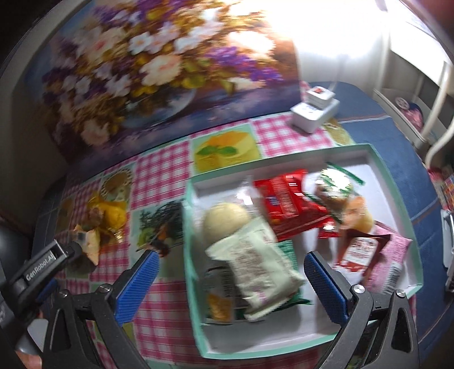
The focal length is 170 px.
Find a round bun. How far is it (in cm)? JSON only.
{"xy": [224, 218], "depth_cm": 18.3}
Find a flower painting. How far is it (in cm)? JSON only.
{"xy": [159, 71], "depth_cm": 22.1}
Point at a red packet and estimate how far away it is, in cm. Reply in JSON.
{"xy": [287, 199], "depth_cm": 17.4}
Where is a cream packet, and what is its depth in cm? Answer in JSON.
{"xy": [261, 270], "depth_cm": 14.6}
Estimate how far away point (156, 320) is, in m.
0.18
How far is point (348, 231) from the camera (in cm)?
16.4
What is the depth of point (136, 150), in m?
0.33
